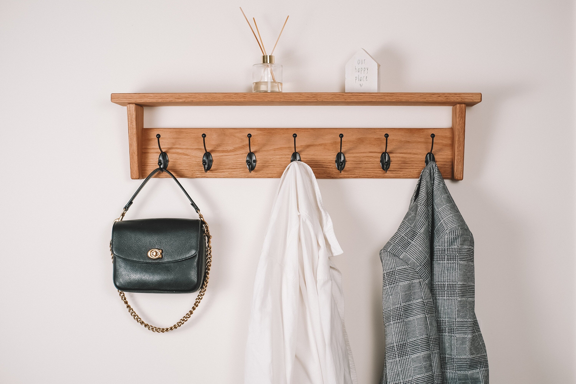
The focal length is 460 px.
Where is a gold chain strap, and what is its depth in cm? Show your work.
Location: (197, 297)
Edges: (144, 327), (209, 230)
Apparent size = √((209 - 144)² + (327 - 230)²) = 117 px
Physical size ≈ 25.8 cm
Distance = focal length × physical size / apparent size = 460 × 25.8 / 117 = 101.4 cm
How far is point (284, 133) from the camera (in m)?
1.012
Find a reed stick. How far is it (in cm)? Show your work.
Location: (253, 30)
Edges: (240, 7), (263, 55)
Apparent size = √((263 - 240)² + (55 - 7)²) = 53 px
Physical size ≈ 11.9 cm
Distance = focal length × physical size / apparent size = 460 × 11.9 / 53 = 103.3 cm
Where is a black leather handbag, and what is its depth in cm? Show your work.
Location: (160, 256)
Edges: (152, 171), (169, 330)
Apparent size = √((169 - 152)² + (330 - 171)²) = 160 px
Physical size ≈ 33.7 cm
Distance = focal length × physical size / apparent size = 460 × 33.7 / 160 = 96.9 cm
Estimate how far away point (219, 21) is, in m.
1.034
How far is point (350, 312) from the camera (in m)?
1.033
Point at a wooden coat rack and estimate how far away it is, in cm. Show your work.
Location: (307, 139)
Edges: (128, 139), (462, 139)
Apparent size = 462 - 128 = 334 px
Physical size ≈ 74.2 cm
Distance = focal length × physical size / apparent size = 460 × 74.2 / 334 = 102.2 cm
